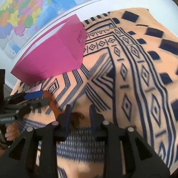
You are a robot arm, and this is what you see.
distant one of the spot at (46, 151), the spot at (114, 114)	The spot at (114, 114)
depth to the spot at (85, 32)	30.0 cm
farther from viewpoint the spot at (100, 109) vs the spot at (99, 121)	The spot at (100, 109)
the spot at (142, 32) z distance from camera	17.9 cm
